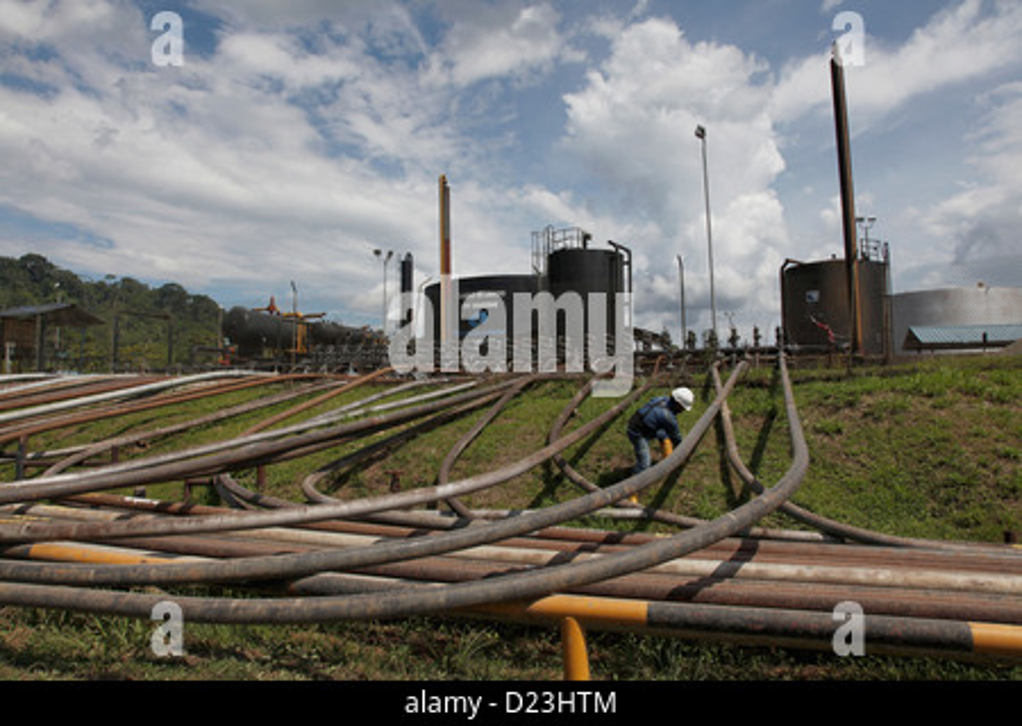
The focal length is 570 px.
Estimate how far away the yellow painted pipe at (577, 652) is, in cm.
254.3
